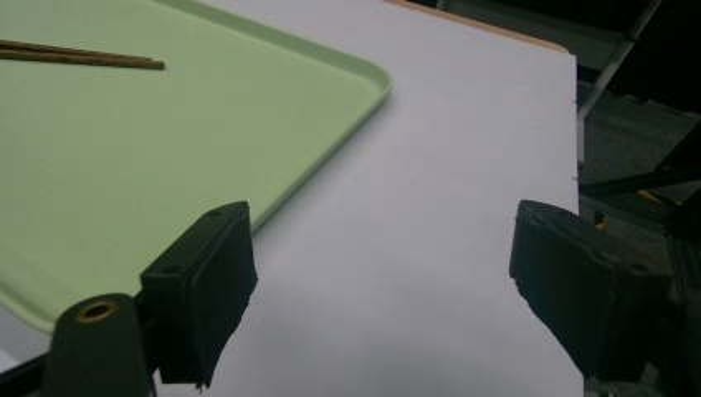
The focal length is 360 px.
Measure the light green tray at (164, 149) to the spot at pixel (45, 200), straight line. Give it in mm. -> It comes to 61 mm.
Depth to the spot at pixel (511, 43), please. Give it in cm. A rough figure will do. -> About 41 cm.
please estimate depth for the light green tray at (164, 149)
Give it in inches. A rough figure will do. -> About 8 in from the camera.
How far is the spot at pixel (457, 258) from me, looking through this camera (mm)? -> Close to 182 mm.
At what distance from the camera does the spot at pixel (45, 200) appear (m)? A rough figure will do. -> Around 0.17 m.
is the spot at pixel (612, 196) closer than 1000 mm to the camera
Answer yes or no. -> No.
